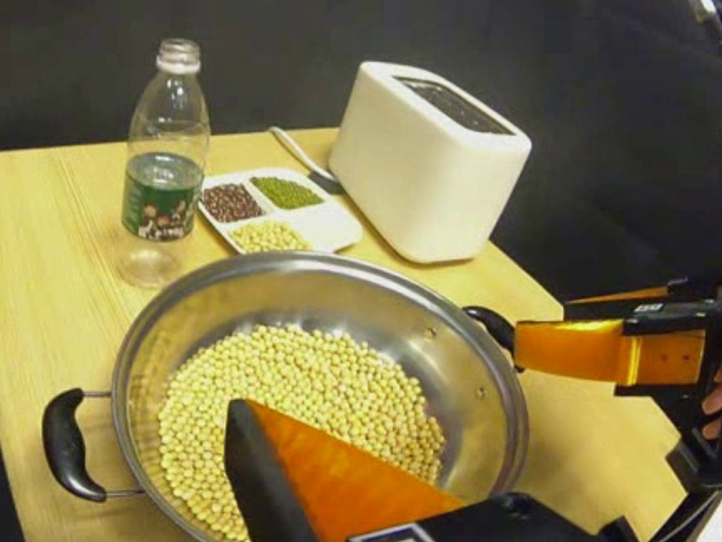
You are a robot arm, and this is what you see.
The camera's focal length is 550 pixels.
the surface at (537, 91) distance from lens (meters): 0.96
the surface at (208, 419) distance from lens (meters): 0.34
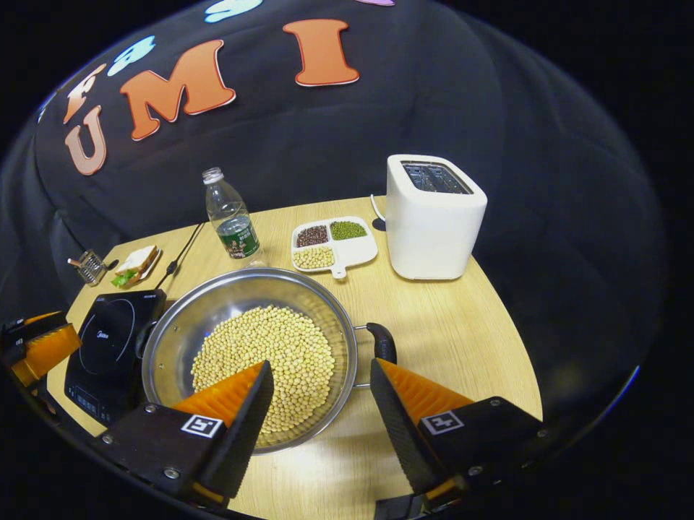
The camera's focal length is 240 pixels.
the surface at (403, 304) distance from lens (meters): 0.32
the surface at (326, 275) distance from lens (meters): 0.38
